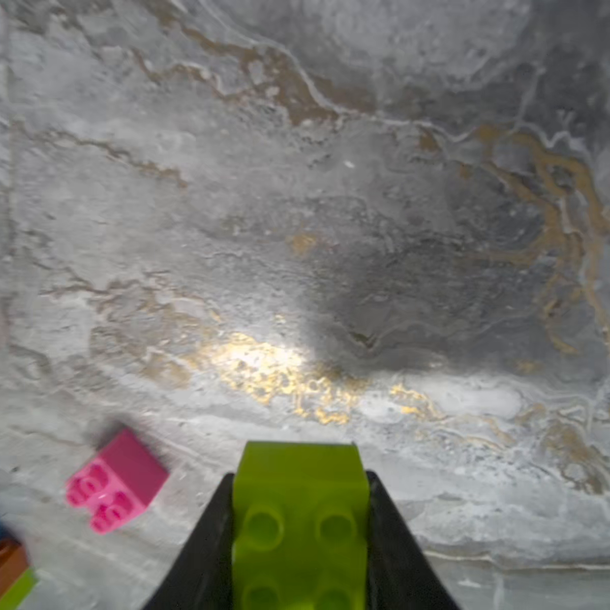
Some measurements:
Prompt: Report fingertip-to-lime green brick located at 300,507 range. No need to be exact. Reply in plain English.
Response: I estimate 2 cm.

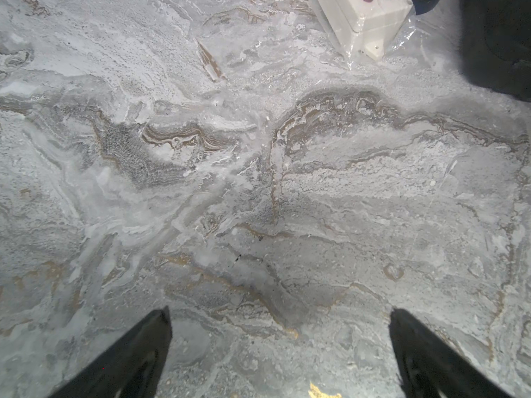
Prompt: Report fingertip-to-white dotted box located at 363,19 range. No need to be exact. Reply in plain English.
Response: I estimate 22 cm.

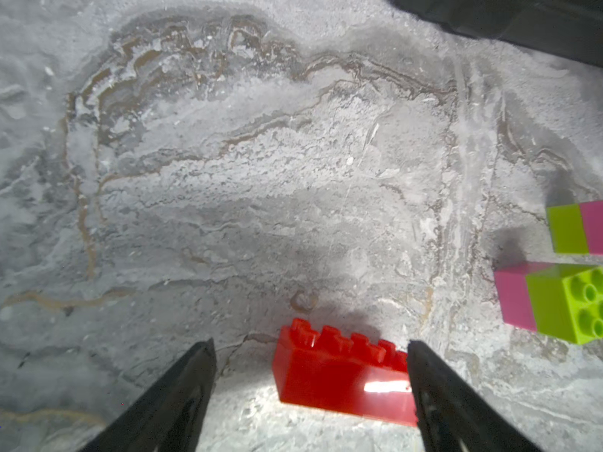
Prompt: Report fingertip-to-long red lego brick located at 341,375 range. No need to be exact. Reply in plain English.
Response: I estimate 2 cm.

